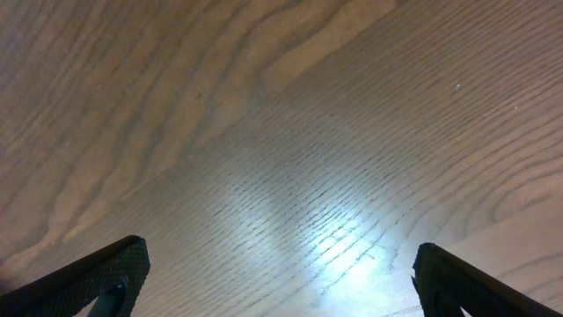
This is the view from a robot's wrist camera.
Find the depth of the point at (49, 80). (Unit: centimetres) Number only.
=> 20.5
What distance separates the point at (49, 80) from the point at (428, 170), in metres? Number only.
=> 0.282
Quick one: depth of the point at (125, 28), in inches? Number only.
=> 7.5
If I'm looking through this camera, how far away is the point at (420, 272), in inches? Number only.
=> 3.6
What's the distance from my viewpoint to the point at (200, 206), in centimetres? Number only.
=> 22.9
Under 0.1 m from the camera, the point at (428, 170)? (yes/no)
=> No.
